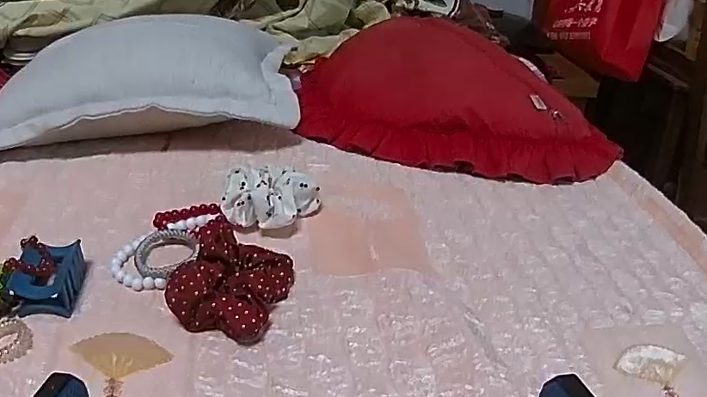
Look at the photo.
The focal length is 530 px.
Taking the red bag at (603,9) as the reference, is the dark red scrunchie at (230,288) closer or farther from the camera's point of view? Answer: closer
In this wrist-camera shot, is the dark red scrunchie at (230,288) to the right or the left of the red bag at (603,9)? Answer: left
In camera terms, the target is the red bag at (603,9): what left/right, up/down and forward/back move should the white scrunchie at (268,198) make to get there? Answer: right 698 millimetres, up 467 millimetres and forward 527 millimetres
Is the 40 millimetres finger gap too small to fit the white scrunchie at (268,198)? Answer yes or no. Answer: yes
